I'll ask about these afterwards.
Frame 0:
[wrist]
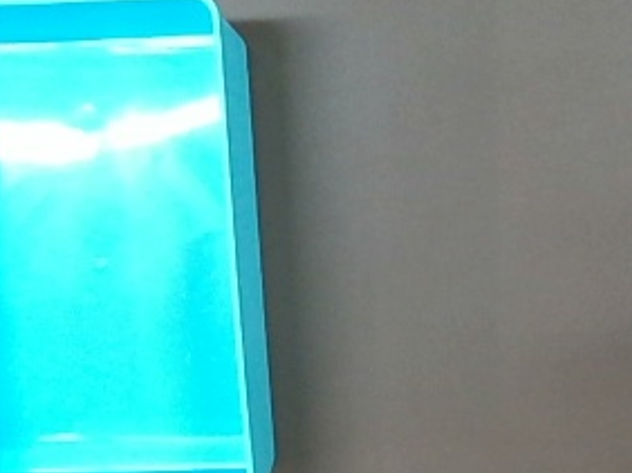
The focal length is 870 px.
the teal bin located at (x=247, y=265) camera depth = 56.8 cm.
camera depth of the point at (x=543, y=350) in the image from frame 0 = 58.7 cm.
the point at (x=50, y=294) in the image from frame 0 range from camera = 63.9 cm.
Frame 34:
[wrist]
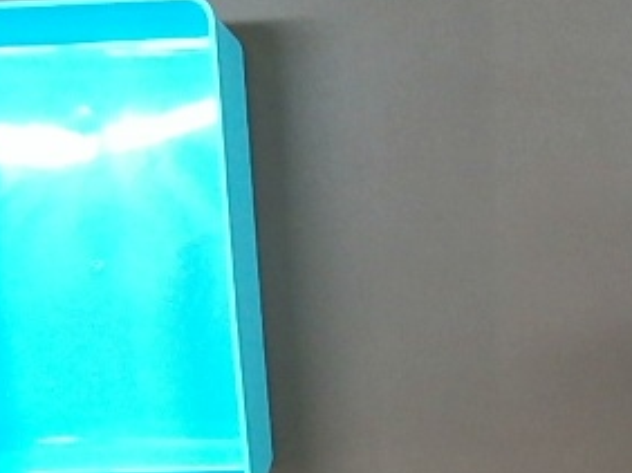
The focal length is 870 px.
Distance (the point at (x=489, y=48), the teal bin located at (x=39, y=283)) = 35.0 cm.
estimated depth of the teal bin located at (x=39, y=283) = 64.0 cm.
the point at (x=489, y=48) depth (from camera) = 57.5 cm.
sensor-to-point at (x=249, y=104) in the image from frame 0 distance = 60.3 cm.
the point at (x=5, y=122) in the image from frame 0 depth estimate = 63.1 cm.
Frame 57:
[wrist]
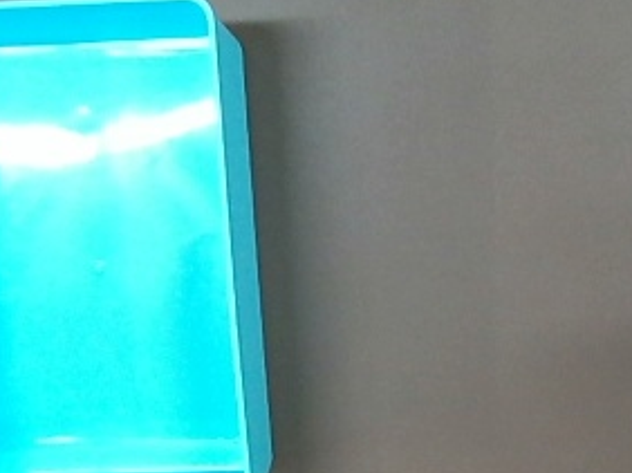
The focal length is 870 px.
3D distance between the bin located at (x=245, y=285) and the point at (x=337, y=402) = 11.0 cm.
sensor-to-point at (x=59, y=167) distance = 62.9 cm.
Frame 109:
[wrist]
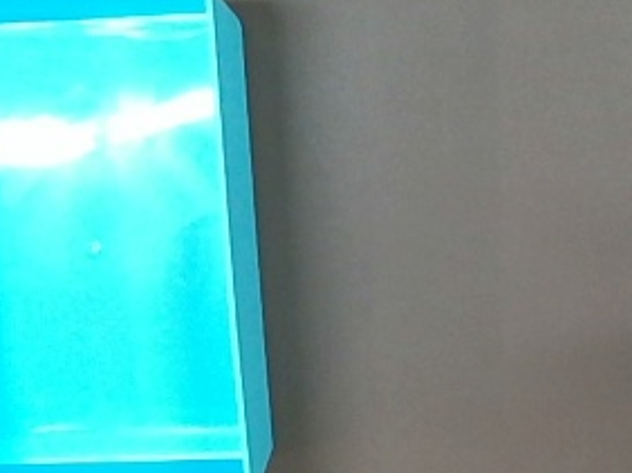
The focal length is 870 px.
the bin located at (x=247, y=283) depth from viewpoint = 55.9 cm.
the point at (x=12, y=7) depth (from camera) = 57.8 cm.
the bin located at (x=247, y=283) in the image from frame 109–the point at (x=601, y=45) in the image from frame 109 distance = 27.2 cm.
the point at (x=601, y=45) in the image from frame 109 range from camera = 55.0 cm.
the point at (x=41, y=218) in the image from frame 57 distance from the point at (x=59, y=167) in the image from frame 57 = 3.8 cm.
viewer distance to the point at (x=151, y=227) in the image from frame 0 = 62.2 cm.
